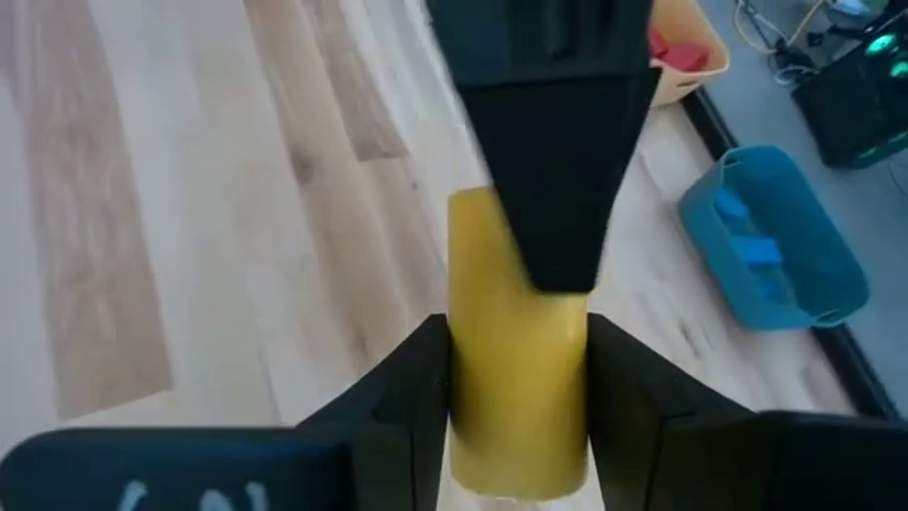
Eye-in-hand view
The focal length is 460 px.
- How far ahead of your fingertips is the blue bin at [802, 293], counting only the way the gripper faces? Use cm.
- 28.2 cm.
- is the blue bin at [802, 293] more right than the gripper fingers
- Yep.
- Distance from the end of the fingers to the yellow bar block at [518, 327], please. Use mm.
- 21 mm.
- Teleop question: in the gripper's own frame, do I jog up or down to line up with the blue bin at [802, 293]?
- Down.
